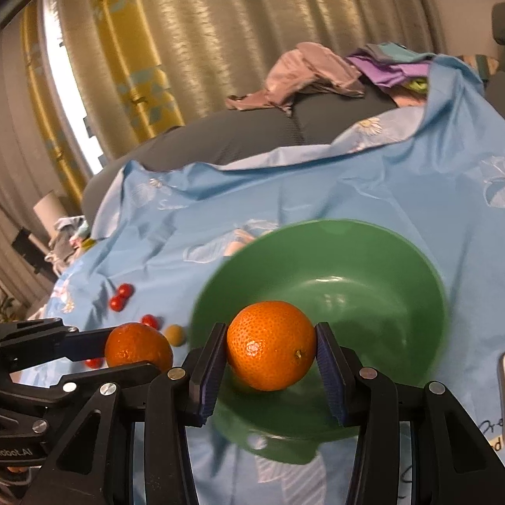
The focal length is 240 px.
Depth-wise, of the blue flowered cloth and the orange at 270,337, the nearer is the orange.
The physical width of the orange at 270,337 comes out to 4.0 cm.
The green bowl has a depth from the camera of 24.9 cm.
